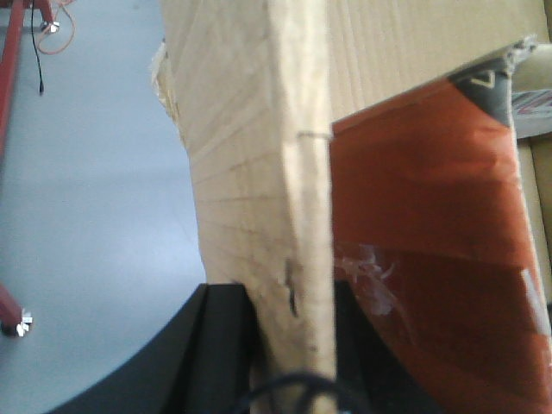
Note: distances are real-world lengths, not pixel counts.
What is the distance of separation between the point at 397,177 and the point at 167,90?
149mm

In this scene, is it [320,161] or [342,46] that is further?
[342,46]

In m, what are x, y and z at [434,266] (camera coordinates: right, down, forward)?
(0.066, 0.031, 0.168)

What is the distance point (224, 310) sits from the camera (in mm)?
98

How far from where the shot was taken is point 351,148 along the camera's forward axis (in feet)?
0.666

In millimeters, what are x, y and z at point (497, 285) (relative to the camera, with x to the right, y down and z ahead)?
(75, 31, 139)

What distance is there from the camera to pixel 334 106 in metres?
0.269

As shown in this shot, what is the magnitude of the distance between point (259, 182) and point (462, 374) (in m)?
0.128

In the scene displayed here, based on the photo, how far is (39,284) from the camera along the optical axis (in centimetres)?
106.9

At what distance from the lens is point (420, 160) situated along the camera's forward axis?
0.516 feet

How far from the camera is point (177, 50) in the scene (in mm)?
186

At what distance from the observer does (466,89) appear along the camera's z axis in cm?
13.1

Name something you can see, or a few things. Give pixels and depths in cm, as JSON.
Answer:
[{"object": "plain brown corrugated cardboard box", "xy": [250, 128], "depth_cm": 10.0}]

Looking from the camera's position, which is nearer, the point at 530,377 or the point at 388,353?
the point at 388,353

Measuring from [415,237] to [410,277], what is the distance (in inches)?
0.93

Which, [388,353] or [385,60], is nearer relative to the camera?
[388,353]

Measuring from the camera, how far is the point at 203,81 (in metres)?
0.143

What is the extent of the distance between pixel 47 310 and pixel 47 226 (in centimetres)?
20.7
